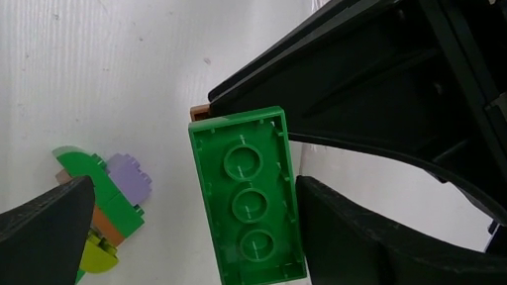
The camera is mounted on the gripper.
If this photo were rotated 90 degrees counterclockwise, would the small purple brick seen at column 130, row 180 end up nearer the top or bottom?
bottom

After turning the printed photo 180 degrees, which side of the small purple brick seen at column 130, row 180 is the green plastic brick seen at column 240, row 148 on, left or right?
left

If the arm drove the camera straight at either of the small purple brick seen at column 130, row 180 or the green plastic brick seen at column 240, row 148 at the same speed, which would leave less time to stop before impact?
the green plastic brick

